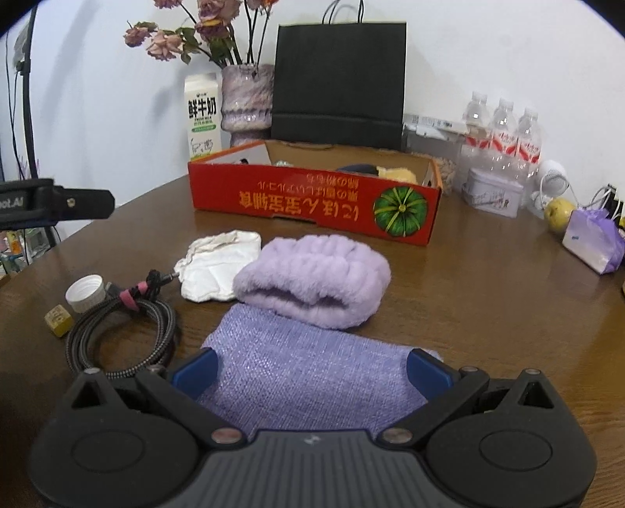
1. The fluffy headband at <316, 281> and the desk at <488, 312>: which of them is farther from the lens?
Probably the desk.
2. Which one is more distant from the lens: the red box at <312, 203> or the bottle cap at <84, 293>?
The red box.
3. Planning a pinch grasp on the fluffy headband at <316, 281>: how wide is it?
I'd say 0.085 meters.
